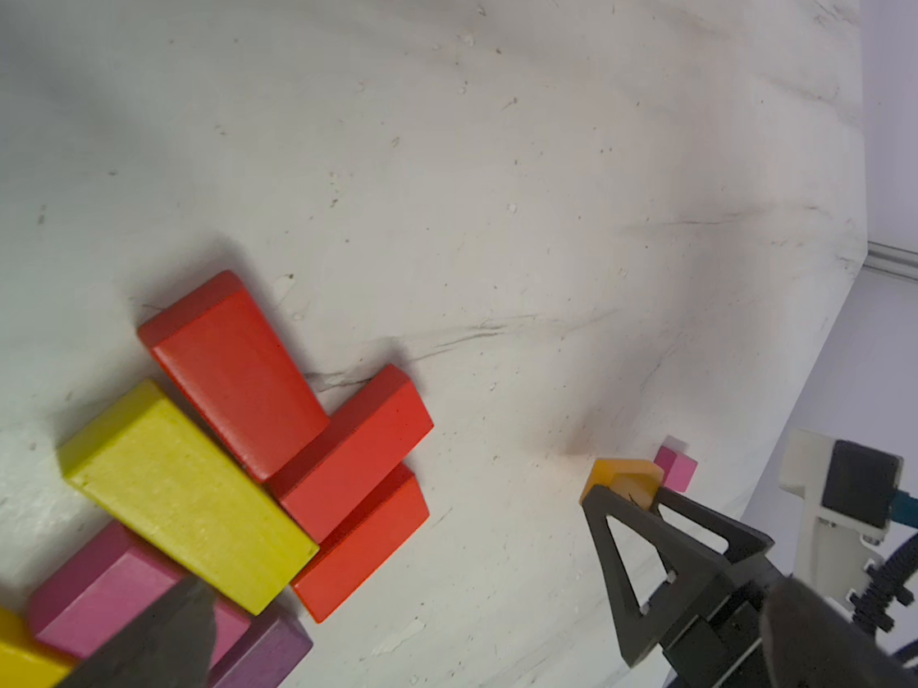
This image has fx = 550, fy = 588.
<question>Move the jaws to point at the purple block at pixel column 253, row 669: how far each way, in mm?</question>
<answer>left 88 millimeters, then down 117 millimeters</answer>
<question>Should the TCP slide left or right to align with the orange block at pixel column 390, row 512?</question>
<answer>left</answer>
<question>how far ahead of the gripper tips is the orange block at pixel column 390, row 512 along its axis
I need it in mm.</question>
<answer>104 millimeters</answer>
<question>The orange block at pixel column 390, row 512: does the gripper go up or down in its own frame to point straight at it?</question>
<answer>down</answer>
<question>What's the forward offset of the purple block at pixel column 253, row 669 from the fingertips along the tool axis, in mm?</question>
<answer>60 millimeters</answer>
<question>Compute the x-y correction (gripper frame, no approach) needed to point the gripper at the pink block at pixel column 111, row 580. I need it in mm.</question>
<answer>left 107 millimeters, then down 48 millimeters</answer>
